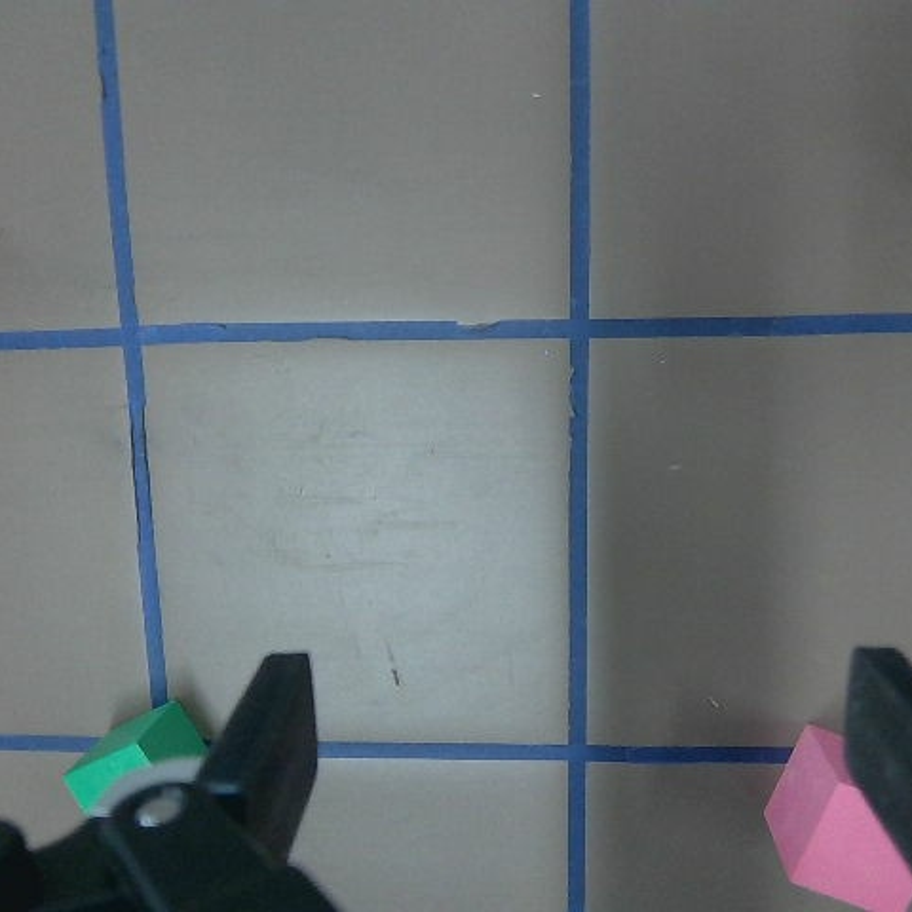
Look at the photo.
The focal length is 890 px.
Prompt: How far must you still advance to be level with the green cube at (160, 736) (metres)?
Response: Roughly 0.293 metres ahead of the tips.

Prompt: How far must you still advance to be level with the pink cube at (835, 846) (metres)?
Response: Roughly 0.241 metres ahead of the tips.

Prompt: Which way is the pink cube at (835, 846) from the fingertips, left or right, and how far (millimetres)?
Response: Roughly 140 millimetres right.

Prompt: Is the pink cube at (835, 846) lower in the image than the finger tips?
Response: Yes.

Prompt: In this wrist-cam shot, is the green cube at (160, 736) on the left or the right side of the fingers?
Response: Left for the green cube at (160, 736).

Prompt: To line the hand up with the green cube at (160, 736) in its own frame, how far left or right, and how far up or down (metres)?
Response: It's 0.213 metres left and 0.182 metres down.

